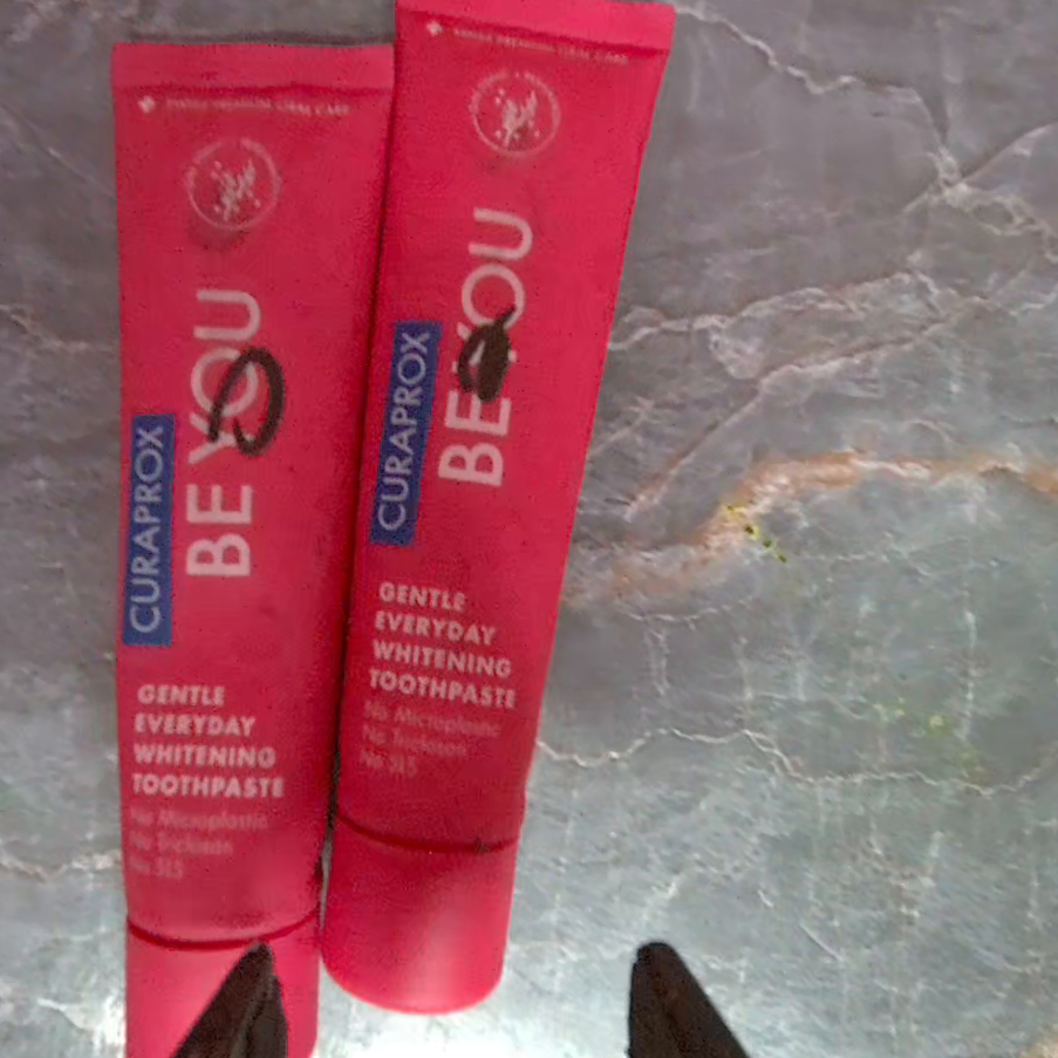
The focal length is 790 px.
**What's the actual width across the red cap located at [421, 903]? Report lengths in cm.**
3cm

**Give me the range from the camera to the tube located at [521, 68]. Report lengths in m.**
0.13m

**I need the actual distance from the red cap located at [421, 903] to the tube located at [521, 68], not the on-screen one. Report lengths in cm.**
12cm

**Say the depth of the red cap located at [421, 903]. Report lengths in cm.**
11cm

